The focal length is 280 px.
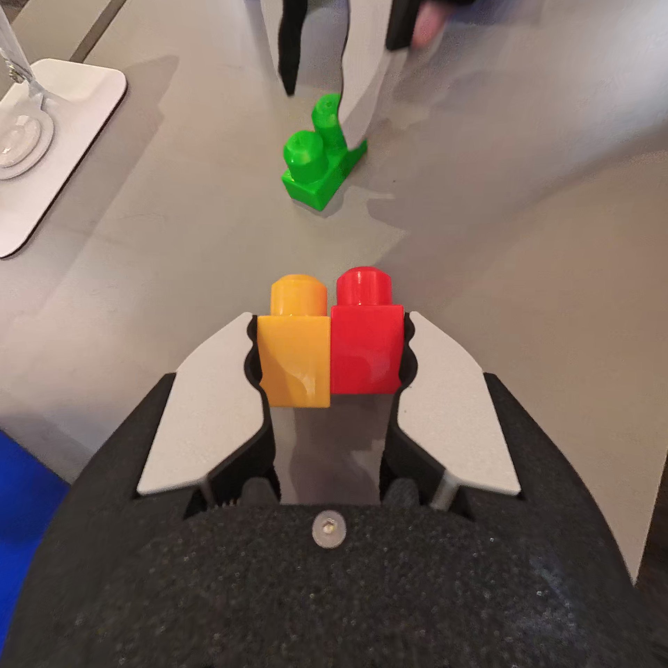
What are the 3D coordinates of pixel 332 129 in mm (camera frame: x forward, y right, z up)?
(179, -1, 131)

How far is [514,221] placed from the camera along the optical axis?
178 millimetres

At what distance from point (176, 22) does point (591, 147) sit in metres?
0.413

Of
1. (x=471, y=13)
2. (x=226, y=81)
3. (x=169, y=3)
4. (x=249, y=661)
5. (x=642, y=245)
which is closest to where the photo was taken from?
(x=249, y=661)

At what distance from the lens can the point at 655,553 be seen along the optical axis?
0.569 feet

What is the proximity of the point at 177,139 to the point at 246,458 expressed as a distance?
0.306 meters

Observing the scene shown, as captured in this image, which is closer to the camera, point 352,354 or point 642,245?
point 352,354

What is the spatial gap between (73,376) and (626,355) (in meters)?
0.362

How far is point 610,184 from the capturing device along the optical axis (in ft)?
0.564

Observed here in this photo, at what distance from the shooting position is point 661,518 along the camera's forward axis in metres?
0.150

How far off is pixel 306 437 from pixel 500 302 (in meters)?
0.143

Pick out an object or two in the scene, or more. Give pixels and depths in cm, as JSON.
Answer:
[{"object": "blue bin", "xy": [21, 506], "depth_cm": 15.7}, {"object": "white board", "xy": [72, 119], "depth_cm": 28.7}, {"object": "red block", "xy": [365, 347], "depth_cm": 11.7}, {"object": "green block", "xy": [320, 162], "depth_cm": 18.2}, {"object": "yellow block", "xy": [294, 356], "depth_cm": 11.6}, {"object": "grey table", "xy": [506, 253], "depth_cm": 17.5}]

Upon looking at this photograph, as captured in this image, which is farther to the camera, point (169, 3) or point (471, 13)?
point (169, 3)

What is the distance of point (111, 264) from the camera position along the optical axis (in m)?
0.235

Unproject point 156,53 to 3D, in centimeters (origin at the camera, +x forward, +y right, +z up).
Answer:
(29.3, -18.6, 29.3)

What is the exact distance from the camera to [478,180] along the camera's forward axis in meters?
0.190

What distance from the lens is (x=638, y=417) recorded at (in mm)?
142

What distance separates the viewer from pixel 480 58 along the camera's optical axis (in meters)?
0.213
